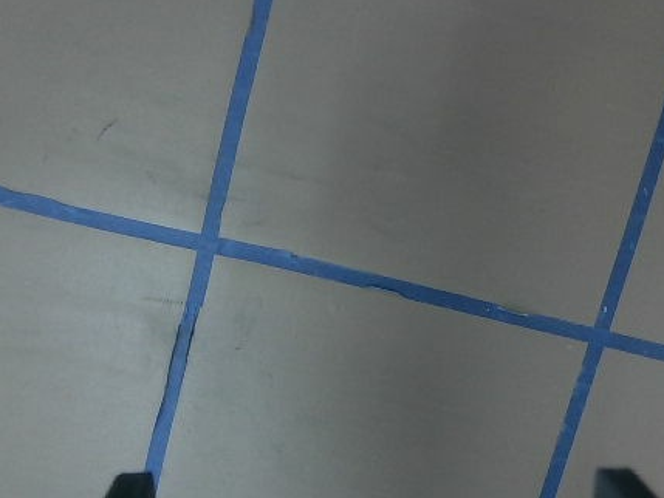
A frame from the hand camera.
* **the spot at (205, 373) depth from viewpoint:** 43.0 cm
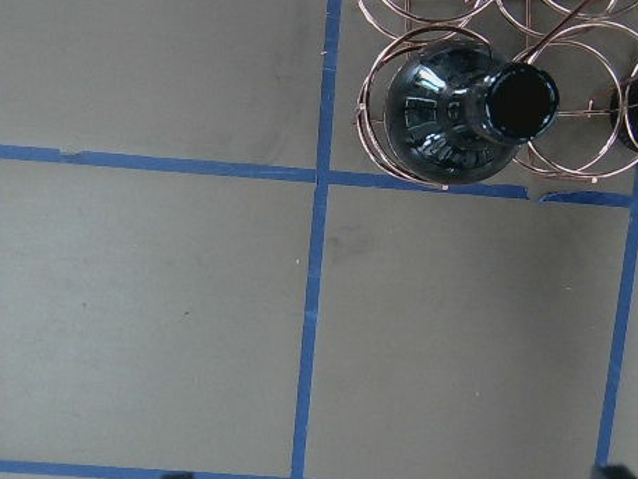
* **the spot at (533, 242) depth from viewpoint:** 47.8 cm
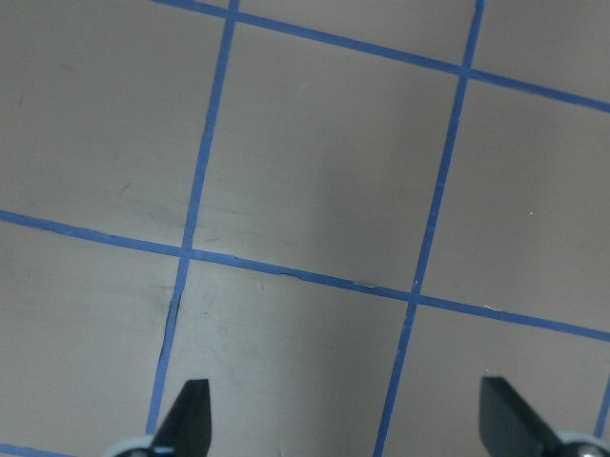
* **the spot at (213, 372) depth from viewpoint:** 45.8 cm
